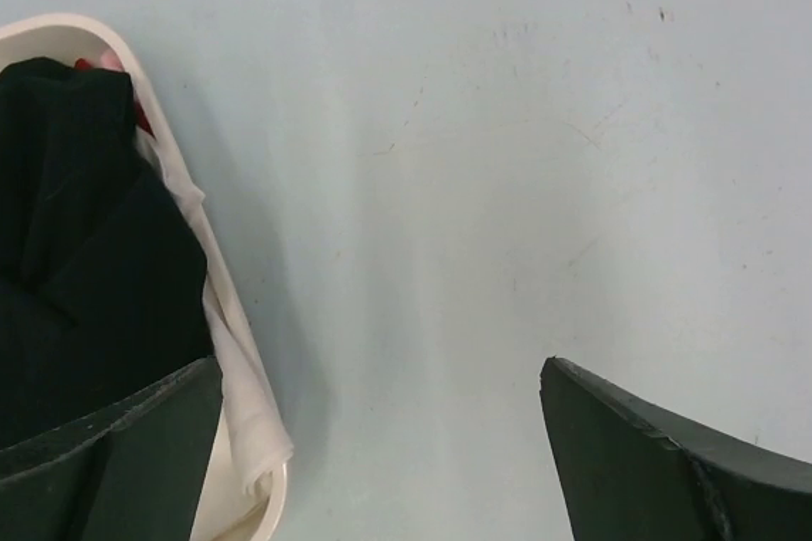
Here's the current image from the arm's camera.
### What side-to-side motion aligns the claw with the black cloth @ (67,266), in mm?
137 millimeters to the left, roughly.

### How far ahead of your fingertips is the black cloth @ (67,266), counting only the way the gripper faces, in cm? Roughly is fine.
The black cloth @ (67,266): 9 centimeters.

